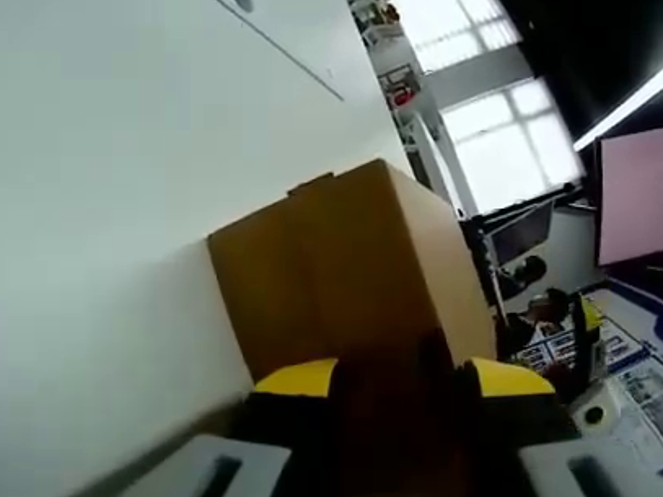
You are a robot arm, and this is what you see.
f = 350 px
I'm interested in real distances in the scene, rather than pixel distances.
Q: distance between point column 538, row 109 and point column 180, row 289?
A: Around 563.3 cm.
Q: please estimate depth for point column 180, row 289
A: Around 17.3 cm.
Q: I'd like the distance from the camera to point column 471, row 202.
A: Around 472.5 cm.
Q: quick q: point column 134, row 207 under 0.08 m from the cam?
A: No.
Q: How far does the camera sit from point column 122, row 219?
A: Around 15.0 cm.
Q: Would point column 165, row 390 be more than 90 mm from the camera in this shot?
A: Yes.
